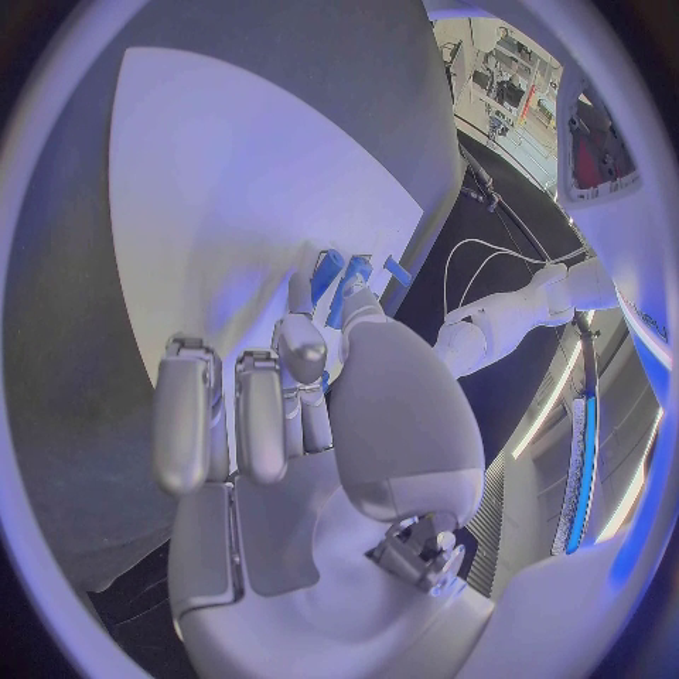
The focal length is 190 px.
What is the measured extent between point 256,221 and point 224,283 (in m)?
0.033

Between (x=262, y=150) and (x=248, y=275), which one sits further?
(x=248, y=275)

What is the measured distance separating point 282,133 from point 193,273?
7.0 cm

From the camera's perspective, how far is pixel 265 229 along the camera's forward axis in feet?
0.317

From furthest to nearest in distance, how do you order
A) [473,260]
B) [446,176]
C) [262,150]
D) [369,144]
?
[473,260] → [446,176] → [369,144] → [262,150]

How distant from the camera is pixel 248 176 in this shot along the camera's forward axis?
72 mm

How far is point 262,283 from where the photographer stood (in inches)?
4.63

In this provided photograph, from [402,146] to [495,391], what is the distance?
106.4 centimetres

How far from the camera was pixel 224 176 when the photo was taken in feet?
0.208

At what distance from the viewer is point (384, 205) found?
180 millimetres

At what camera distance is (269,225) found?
0.098 m

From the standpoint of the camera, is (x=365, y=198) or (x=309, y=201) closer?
(x=309, y=201)

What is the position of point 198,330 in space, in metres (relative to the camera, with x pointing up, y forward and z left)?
(0.004, 0.095, 0.078)

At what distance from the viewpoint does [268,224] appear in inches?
3.79

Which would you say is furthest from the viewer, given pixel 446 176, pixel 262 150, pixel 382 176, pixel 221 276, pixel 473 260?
pixel 473 260

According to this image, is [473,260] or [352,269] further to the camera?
[473,260]

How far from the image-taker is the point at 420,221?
310mm

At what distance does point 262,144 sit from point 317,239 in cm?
7.2

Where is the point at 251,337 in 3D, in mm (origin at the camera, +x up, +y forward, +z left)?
(1, 137, 62)

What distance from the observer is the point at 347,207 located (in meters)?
0.139

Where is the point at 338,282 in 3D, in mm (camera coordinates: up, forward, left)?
(41, 170, -6)

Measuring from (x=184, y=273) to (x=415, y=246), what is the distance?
42.1 centimetres

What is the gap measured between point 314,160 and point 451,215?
2.335 feet
